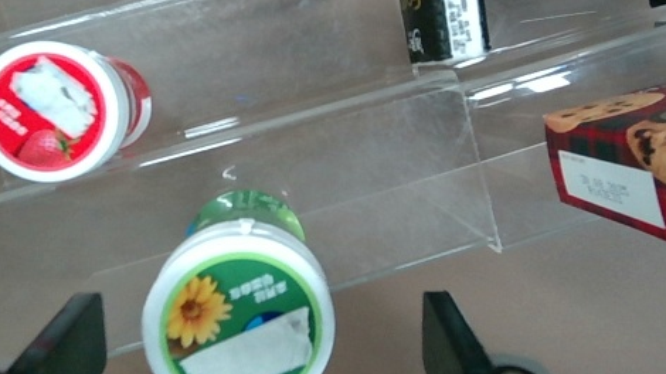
Query: If you swept your gaze across the photo from one side edge to the other, which edge, left or right, should you start from to reach the red gum at x=55, y=112 as late as possible?
Result: Right.
Query: Suppose someone exchanges the positions of the red gum at x=55, y=112 and the green gum at x=237, y=316; where would the red gum at x=55, y=112 sit relative to the green gum at x=237, y=316 in the photo, right or left?
Result: Right.
